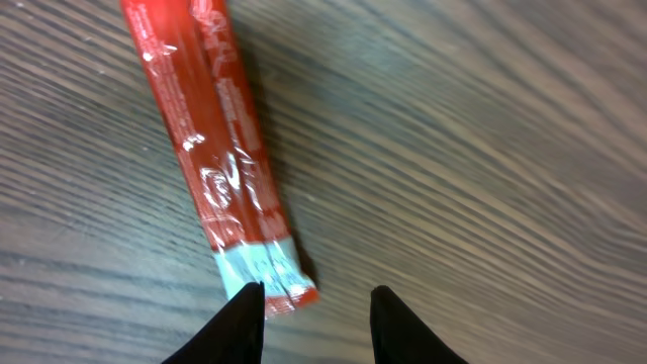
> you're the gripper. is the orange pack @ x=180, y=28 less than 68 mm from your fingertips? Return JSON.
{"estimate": false}
